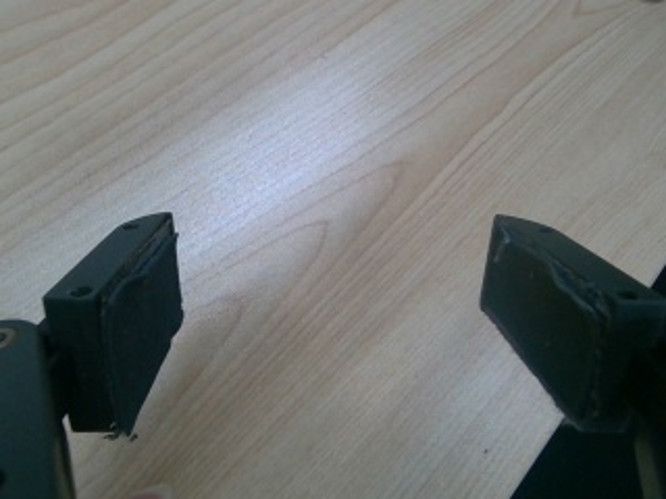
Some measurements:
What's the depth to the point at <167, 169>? The point at <167, 169> sits about 15.0 cm away.
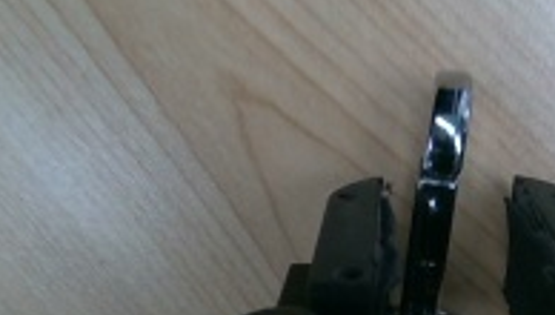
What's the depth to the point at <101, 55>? The point at <101, 55> sits about 12.4 cm away.
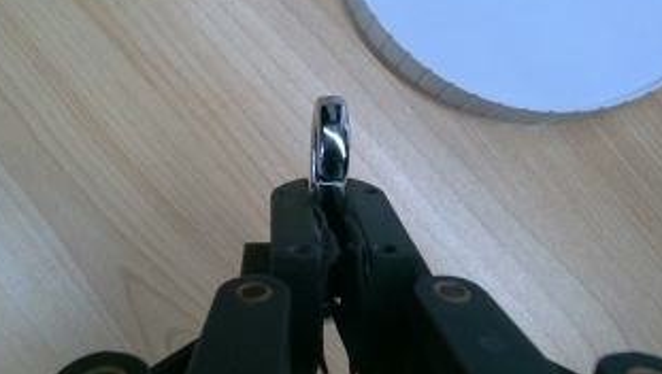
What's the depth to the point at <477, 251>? The point at <477, 251> sits about 19.3 cm away.
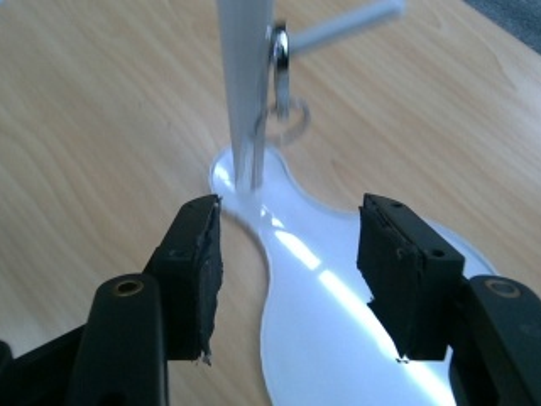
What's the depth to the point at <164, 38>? The point at <164, 38> sits about 32.8 cm away.
